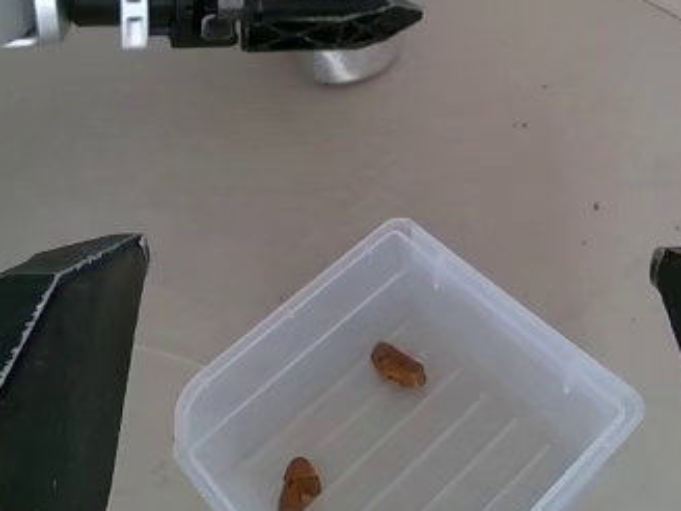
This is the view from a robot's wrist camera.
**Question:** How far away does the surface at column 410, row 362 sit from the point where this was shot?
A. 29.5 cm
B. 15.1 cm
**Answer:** A

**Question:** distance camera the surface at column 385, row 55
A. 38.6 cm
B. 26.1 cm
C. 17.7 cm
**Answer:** A

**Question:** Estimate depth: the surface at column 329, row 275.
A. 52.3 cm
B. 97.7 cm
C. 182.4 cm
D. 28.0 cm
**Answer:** D

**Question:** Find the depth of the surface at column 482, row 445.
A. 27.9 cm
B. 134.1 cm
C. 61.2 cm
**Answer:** A

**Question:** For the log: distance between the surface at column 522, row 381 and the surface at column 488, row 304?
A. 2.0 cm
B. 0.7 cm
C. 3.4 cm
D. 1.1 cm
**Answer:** C

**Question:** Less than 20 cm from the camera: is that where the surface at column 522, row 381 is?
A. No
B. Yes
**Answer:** A

